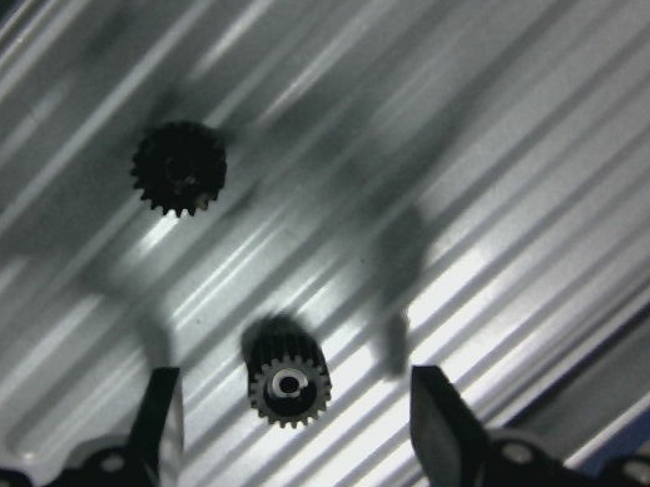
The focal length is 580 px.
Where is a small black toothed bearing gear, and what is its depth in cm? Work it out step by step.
Position in the image: (180, 158)
Edges: (132, 169), (226, 169)
Apparent size = 226 - 132 = 94 px
Actual size ≈ 2.1 cm
Depth = focal length * actual size / apparent size = 580 * 2.1 / 94 = 13.0 cm
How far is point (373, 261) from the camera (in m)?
0.151
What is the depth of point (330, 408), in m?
0.162
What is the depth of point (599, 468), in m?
0.099
